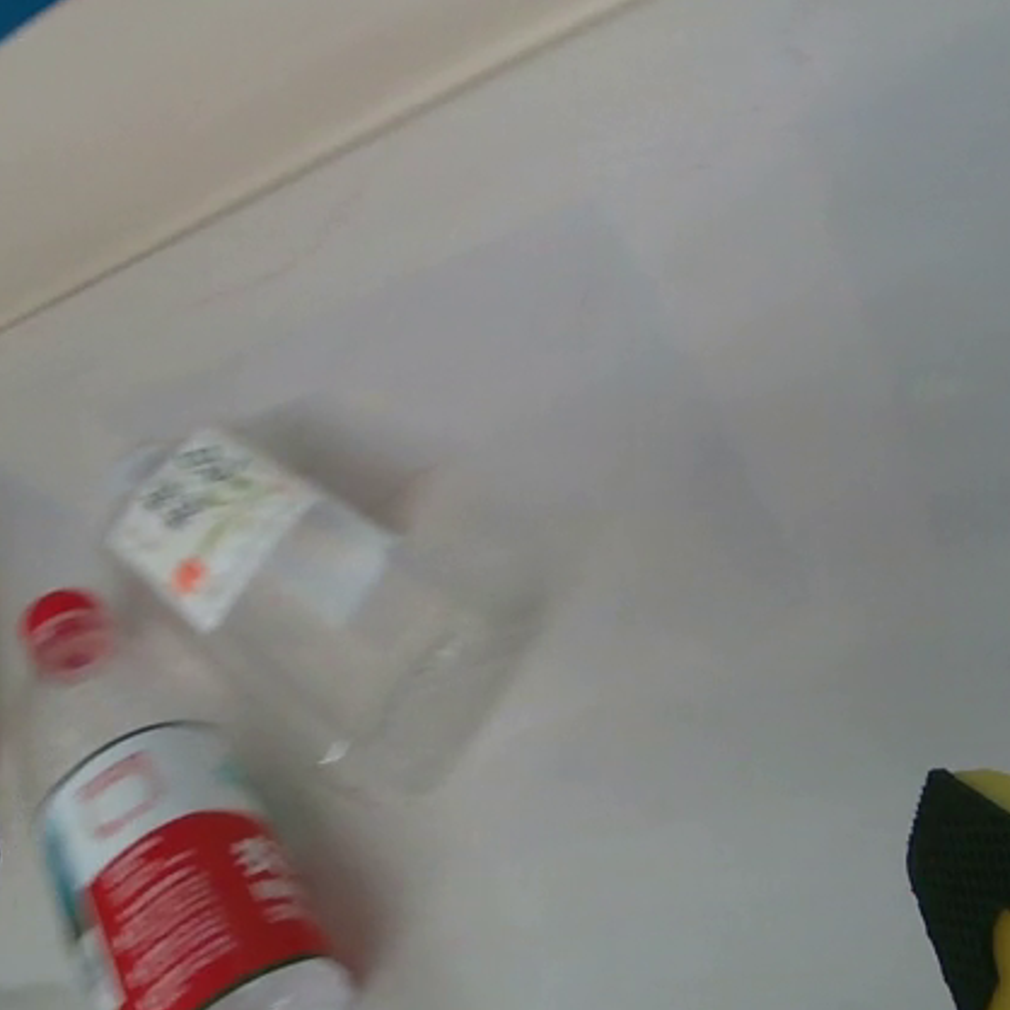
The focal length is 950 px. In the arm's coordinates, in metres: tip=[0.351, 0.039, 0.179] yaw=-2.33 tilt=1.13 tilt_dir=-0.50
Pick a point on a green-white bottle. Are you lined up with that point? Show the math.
Green-white bottle: pixel (262, 542)
Spot straight below the gripper: (807, 985)
Gap right in the image ≈ -0.136 m
Gap up in the image ≈ 0.129 m
Image right, in the arm's axes = (cos(yaw), sin(yaw)) = (cos(-2.33), sin(-2.33)) = (-0.688, -0.725)
Image up, in the arm's axes = (-sin(yaw), cos(yaw)) = (0.725, -0.688)
Move = gap right × image right + gap up × image up = -0.136 × (-0.688, -0.725) + 0.129 × (0.725, -0.688) = (0.187, 0.010) m
Target = tip + move = (0.351, 0.039) + (0.187, 0.010) = (0.538, 0.049) m
Distance to move = √(0.187² + 0.010²) = 0.187 m
Lined up (within 0.02 m)? 0.187 ≥ 0.02, so no
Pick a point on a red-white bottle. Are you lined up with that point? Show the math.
Red-white bottle: pixel (192, 895)
Spot straight below the gripper: (807, 985)
Gap right in the image ≈ -0.141 m
Gap up in the image ≈ 0.022 m
Image right, in the arm's axes = (cos(yaw), sin(yaw)) = (cos(-2.33), sin(-2.33)) = (-0.688, -0.725)
Image up, in the arm's axes = (-sin(yaw), cos(yaw)) = (0.725, -0.688)
Move = gap right × image right + gap up × image up = -0.141 × (-0.688, -0.725) + 0.022 × (0.725, -0.688) = (0.113, 0.087) m
Target = tip + move = (0.351, 0.039) + (0.113, 0.087) = (0.464, 0.126) m
Distance to move = √(0.113² + 0.087²) = 0.143 m
Lined up (within 0.02 m)? 0.143 ≥ 0.02, so no
